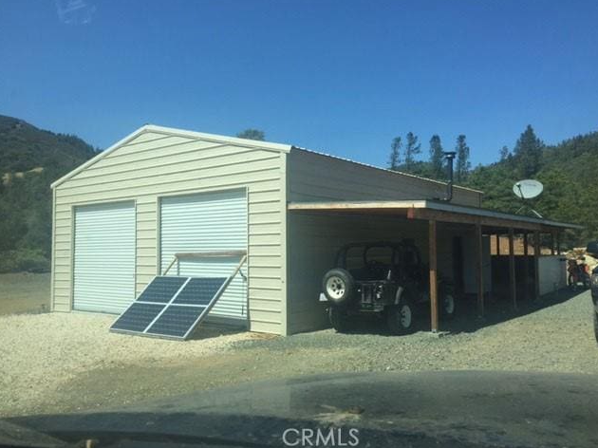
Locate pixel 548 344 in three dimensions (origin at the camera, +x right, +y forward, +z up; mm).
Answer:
(4499, 10238, -2168)

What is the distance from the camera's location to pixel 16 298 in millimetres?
23728

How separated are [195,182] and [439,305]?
6661 mm

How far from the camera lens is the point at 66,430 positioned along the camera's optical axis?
2910 millimetres

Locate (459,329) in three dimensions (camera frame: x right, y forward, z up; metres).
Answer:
(3.46, 12.20, -2.28)

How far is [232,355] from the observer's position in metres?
10.0

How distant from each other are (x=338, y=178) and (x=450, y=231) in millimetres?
8301

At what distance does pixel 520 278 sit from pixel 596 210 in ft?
105

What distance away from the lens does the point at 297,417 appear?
340cm

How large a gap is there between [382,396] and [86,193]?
592 inches

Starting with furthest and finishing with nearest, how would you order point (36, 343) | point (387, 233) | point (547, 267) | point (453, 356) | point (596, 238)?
point (596, 238) → point (547, 267) → point (387, 233) → point (36, 343) → point (453, 356)

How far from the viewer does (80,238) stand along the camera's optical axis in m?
17.5

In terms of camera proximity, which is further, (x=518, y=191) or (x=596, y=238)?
(x=596, y=238)

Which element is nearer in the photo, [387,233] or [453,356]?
[453,356]

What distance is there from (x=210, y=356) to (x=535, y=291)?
13.3 meters

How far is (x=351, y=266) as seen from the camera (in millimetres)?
13929

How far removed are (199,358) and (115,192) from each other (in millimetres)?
8033

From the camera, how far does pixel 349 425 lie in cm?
313

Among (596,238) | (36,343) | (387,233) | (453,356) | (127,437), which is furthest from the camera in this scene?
(596,238)

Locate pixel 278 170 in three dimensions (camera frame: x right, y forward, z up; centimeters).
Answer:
(-44, 1226, 116)

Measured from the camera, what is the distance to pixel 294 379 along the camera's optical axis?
217 inches

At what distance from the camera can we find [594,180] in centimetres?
5519

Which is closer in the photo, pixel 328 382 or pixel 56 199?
pixel 328 382
